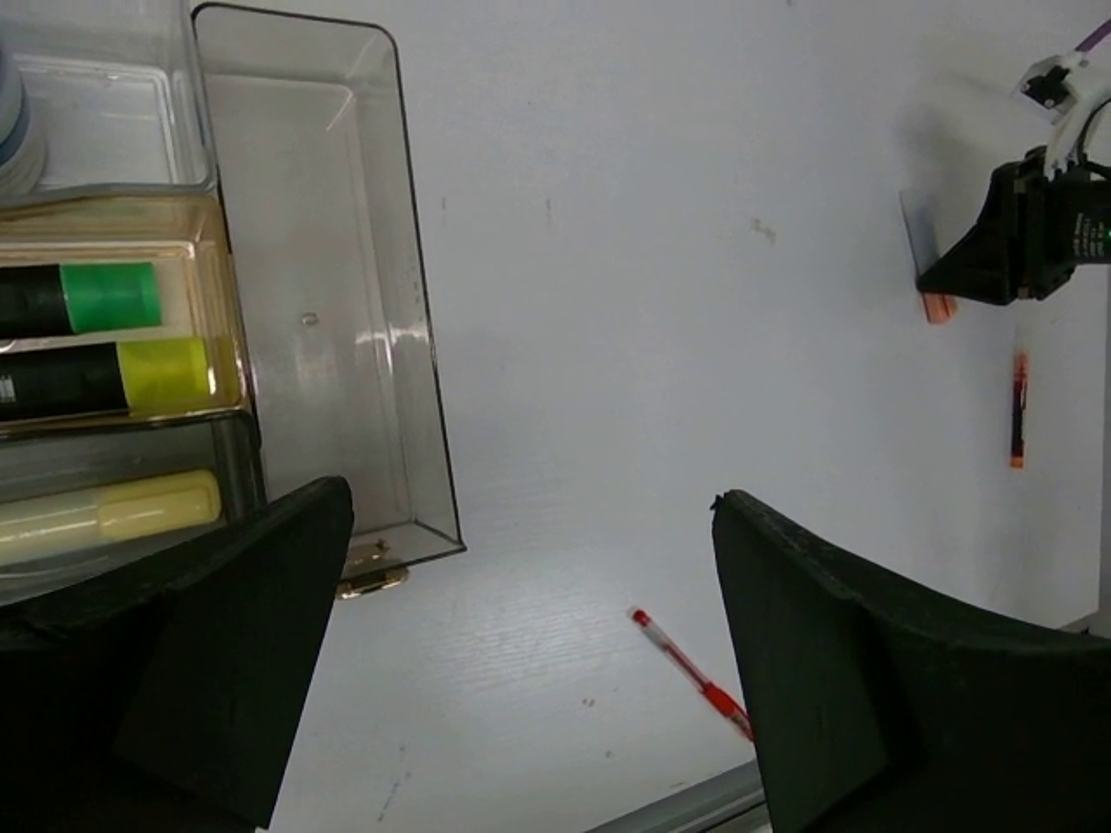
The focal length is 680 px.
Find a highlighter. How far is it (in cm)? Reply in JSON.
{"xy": [40, 528], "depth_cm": 25.9}
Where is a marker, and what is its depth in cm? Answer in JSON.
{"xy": [72, 299], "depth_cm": 26.4}
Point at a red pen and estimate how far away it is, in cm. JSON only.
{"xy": [726, 707], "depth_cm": 47.4}
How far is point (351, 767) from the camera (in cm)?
34.7
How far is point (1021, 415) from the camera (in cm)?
66.6
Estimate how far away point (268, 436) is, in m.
0.320
